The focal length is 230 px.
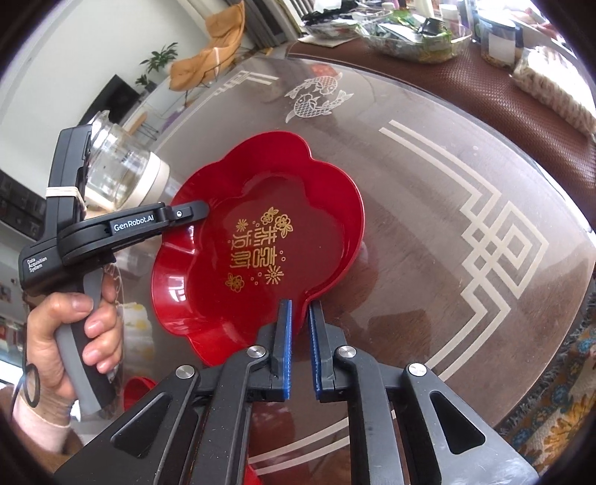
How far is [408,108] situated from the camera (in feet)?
0.597

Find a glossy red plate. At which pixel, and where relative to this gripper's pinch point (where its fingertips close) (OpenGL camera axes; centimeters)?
[257, 246], offset (-3.1, 3.7, -5.3)

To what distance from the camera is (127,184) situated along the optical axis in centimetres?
32.9

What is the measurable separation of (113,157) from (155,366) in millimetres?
336

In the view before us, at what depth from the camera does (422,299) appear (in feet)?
0.423

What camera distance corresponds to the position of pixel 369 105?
204mm

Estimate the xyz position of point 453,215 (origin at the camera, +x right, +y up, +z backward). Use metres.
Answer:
(0.114, 0.023, -0.136)

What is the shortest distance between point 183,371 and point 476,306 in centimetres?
16.1

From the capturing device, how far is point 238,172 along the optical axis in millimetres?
198

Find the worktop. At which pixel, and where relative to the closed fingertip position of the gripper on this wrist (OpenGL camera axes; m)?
[428,209], offset (0.096, 0.064, -0.016)

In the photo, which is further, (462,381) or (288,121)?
(288,121)

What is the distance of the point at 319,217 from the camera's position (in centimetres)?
16.6

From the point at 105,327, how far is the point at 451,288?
0.240 m

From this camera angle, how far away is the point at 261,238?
0.184 m

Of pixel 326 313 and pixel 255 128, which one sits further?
pixel 255 128

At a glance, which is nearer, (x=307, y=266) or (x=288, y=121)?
(x=307, y=266)

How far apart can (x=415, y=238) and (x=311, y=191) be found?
0.084 metres

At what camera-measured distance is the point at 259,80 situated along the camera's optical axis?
34.0 centimetres

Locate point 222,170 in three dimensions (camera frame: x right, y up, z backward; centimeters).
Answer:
(-6.5, 6.9, -19.5)
